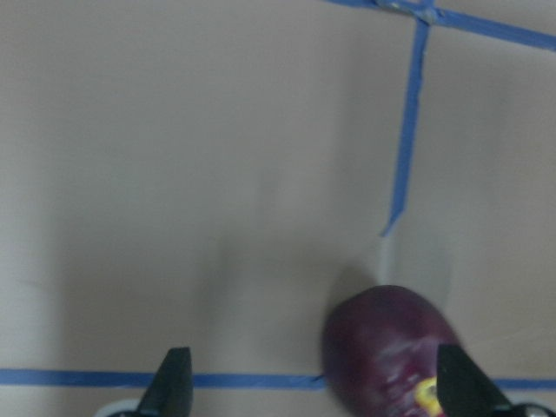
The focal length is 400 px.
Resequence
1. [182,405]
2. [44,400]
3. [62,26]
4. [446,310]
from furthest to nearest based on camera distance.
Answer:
[446,310] > [44,400] > [62,26] > [182,405]

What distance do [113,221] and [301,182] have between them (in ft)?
0.363

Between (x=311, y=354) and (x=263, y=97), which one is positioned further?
(x=311, y=354)

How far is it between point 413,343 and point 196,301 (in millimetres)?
124

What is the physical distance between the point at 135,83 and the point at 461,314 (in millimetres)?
252

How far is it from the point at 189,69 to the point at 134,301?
13.6 centimetres

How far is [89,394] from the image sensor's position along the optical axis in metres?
0.237

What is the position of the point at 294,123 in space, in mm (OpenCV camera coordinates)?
(9, -51, 238)

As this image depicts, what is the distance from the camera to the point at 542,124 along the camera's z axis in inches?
10.50

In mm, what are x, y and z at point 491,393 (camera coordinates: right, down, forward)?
(58, 51, 111)

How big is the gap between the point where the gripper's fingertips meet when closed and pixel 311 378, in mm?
112

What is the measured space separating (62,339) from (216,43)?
7.47 inches

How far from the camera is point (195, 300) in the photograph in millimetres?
241

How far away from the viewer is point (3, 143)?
0.213 m

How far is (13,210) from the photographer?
21.8 centimetres

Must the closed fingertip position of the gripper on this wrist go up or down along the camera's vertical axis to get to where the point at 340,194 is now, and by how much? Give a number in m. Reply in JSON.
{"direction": "up", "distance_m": 0.067}

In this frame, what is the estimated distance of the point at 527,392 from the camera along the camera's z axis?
0.955ft

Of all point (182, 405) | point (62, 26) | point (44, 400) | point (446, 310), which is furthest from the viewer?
point (446, 310)

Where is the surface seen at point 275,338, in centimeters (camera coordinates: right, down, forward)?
(-0.3, 8.0, 25.2)

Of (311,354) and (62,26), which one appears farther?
(311,354)

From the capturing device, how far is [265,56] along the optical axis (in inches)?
9.06

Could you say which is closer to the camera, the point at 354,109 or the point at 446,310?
the point at 354,109

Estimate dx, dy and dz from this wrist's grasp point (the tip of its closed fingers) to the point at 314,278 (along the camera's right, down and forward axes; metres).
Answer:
(0.009, -0.015, 0.092)

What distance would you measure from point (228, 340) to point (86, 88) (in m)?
0.165

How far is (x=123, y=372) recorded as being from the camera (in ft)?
0.783

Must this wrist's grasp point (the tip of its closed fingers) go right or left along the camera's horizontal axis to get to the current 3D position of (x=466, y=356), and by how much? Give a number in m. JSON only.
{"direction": "right", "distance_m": 0.049}

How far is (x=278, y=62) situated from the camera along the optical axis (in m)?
0.232
